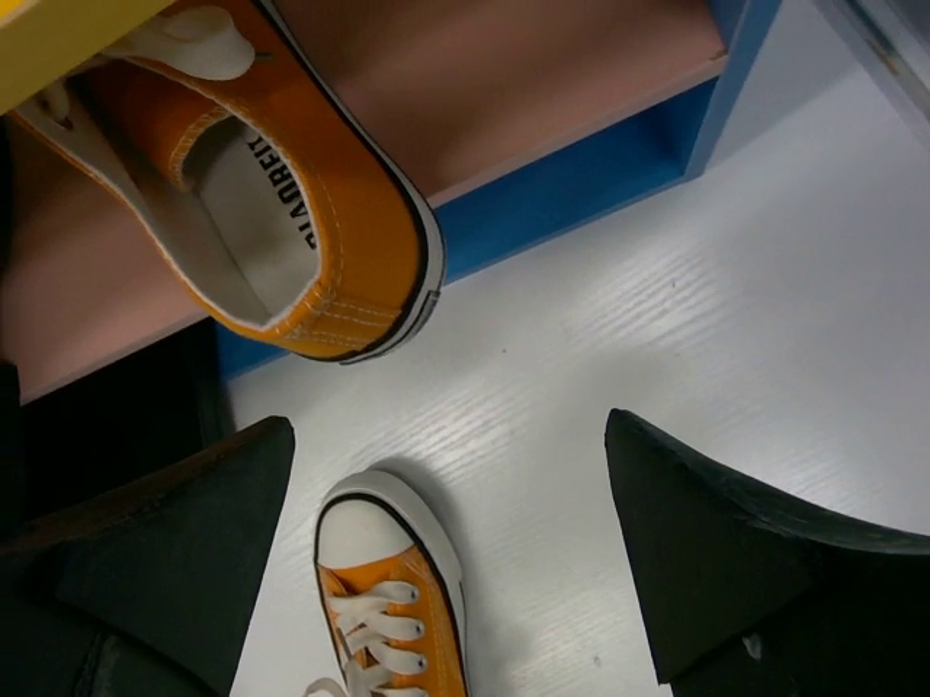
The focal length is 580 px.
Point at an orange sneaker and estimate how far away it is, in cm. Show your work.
Position in the image: (388, 572)
Endpoints: (320, 591), (459, 580)
Size in pixels = √((459 − 320)² + (591 − 580)²) = 139 px
Actual size ≈ 8.0 cm
Distance = focal length × actual size / size in pixels = 580 × 8.0 / 139 = 33.4 cm
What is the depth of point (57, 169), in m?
0.247
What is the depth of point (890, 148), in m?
0.288
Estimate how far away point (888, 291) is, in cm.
28.7
